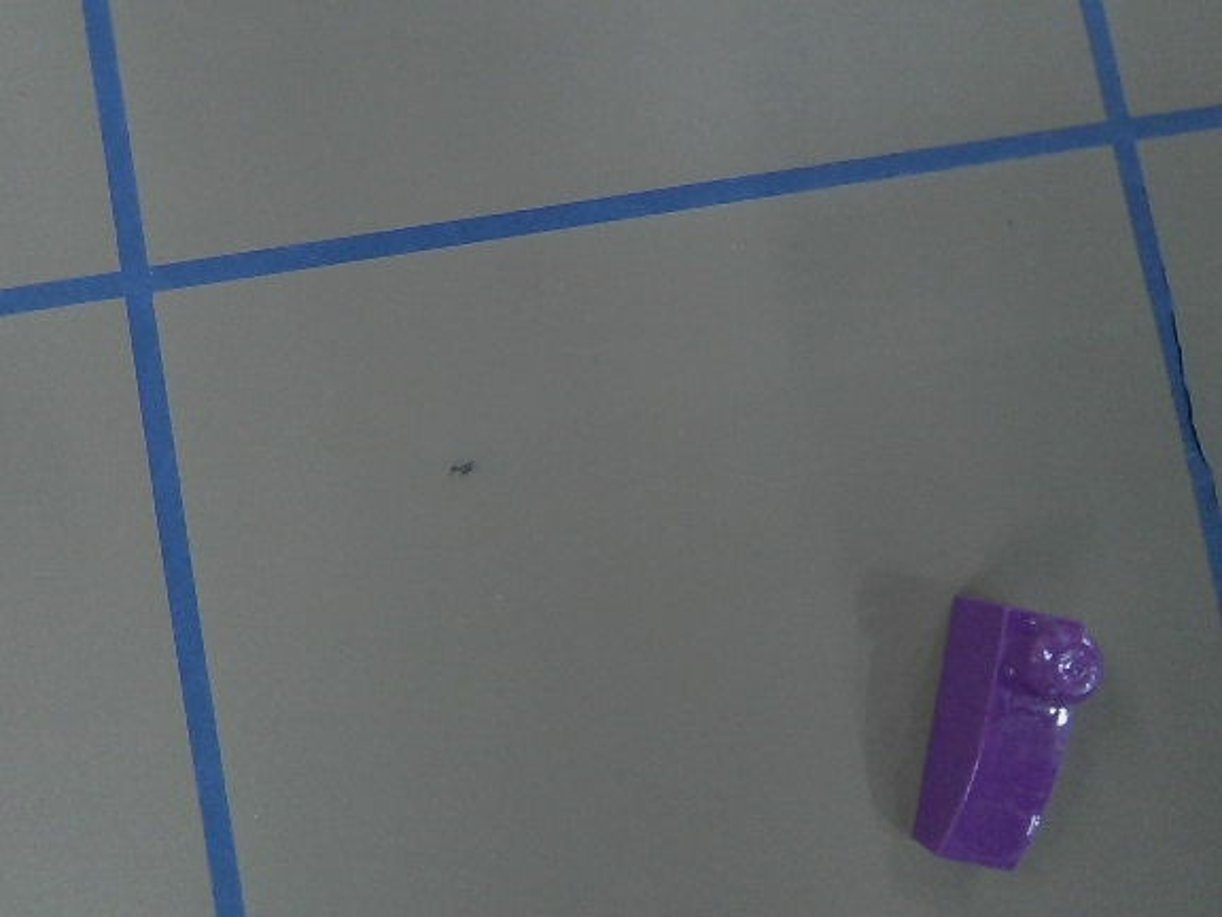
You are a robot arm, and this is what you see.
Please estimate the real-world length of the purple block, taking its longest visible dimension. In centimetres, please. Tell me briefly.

Around 9.2 cm, longest side.

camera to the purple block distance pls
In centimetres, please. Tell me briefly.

34.5 cm or so.

